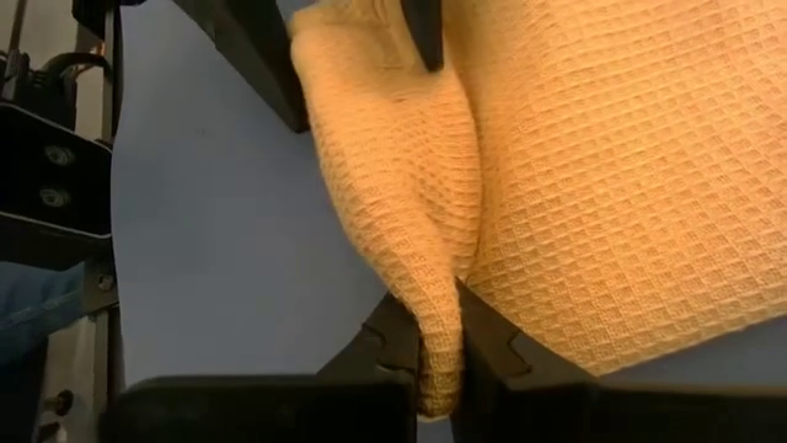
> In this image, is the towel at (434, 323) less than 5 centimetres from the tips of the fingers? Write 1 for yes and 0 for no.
1
